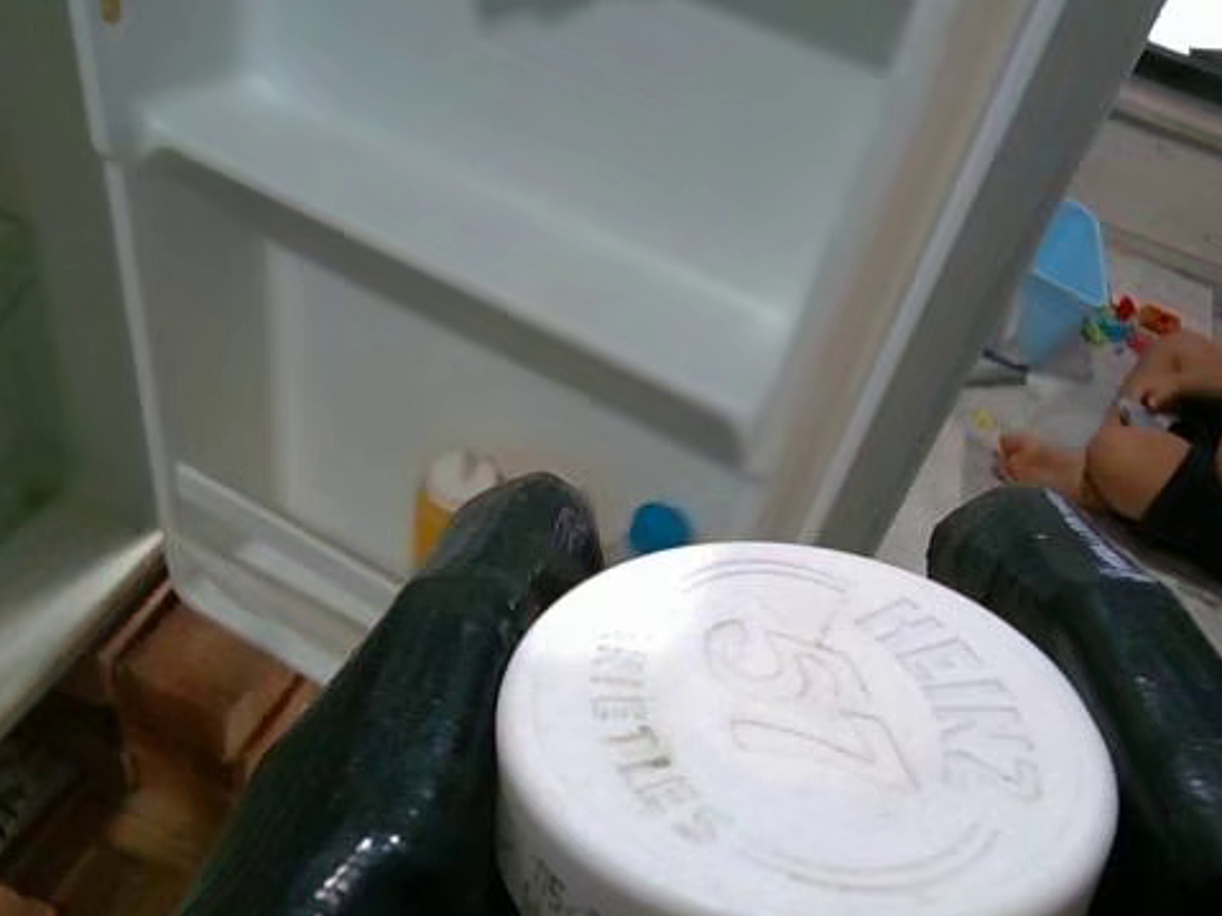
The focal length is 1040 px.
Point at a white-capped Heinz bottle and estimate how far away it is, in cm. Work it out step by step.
Pixel: (807, 782)
Opposite edges: (498, 821), (1118, 821)
Apparent span = 1118 − 498 = 620 px
Actual span ≈ 3.6 cm
Distance = focal length × actual span / apparent span = 1040 × 3.6 / 620 = 6.0 cm
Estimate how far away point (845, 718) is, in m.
0.065
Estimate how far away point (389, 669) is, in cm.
6.7
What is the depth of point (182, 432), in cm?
60.2
